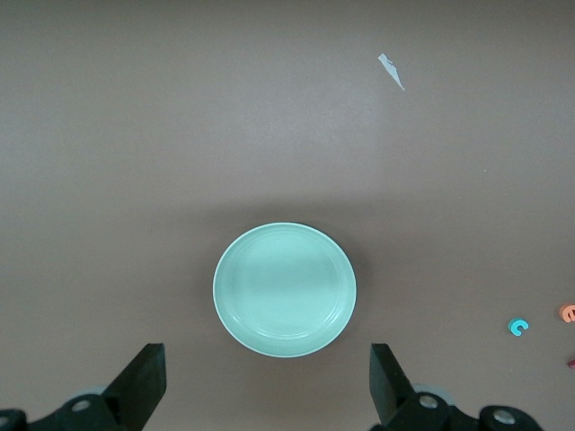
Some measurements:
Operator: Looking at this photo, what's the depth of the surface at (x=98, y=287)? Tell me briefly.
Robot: I'd estimate 507 millimetres.
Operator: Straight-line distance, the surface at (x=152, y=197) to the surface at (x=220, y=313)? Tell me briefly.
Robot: My estimate is 187 millimetres.
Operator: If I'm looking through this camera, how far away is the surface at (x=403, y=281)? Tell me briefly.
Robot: Looks like 498 millimetres.
